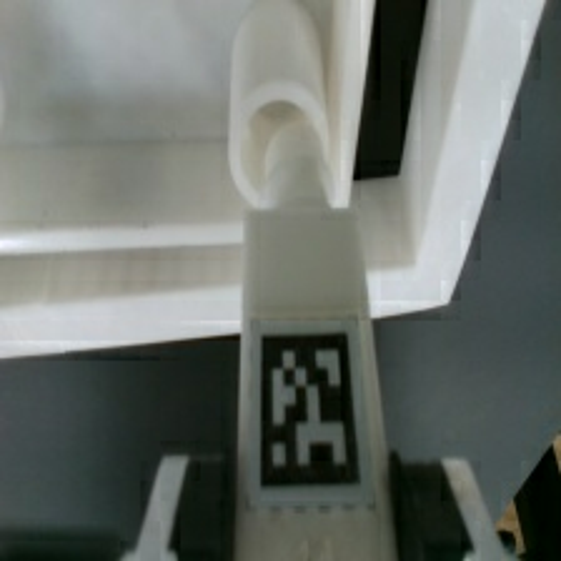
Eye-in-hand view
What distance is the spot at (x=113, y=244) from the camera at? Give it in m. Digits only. 0.151
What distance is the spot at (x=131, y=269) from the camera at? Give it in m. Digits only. 0.167
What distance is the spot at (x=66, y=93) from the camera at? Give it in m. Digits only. 0.147
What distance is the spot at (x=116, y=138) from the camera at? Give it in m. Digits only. 0.158
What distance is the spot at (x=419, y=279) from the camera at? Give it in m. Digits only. 0.167
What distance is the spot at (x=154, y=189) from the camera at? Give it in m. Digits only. 0.154
